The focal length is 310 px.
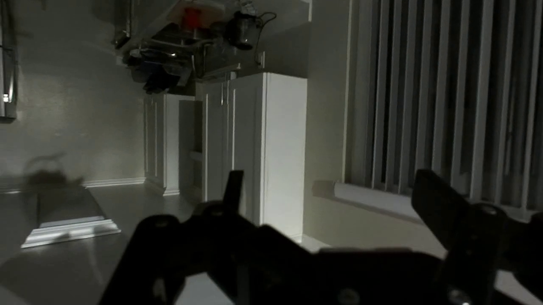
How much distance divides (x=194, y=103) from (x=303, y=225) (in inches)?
85.71

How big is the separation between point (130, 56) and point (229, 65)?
133.4 centimetres

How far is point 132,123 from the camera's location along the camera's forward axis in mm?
3981

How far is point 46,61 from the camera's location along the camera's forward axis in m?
3.44

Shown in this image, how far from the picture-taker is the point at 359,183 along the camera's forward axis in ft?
5.99

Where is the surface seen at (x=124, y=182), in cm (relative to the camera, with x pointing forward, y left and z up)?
(389.7, 186.0, -36.7)

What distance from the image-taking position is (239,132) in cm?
219.6

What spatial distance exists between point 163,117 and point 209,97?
1.22m

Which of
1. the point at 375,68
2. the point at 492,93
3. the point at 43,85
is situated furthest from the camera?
the point at 43,85

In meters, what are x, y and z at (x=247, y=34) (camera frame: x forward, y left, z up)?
(2.329, 0.195, 0.889)

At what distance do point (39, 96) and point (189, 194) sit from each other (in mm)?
1948

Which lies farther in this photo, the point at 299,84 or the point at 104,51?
the point at 104,51

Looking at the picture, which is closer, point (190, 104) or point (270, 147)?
point (270, 147)

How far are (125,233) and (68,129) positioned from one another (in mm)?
2141

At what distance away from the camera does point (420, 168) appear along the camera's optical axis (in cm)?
152.4

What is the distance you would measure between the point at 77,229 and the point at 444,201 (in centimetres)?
230.5

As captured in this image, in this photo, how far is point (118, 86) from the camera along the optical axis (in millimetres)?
3888

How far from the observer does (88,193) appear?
9.834ft

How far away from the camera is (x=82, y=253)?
5.667ft

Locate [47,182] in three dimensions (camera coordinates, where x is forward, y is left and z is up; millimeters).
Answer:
(3407, 2475, -325)

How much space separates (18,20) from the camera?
3301mm

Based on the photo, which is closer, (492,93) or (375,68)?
(492,93)

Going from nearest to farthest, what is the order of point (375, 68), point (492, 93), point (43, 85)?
1. point (492, 93)
2. point (375, 68)
3. point (43, 85)
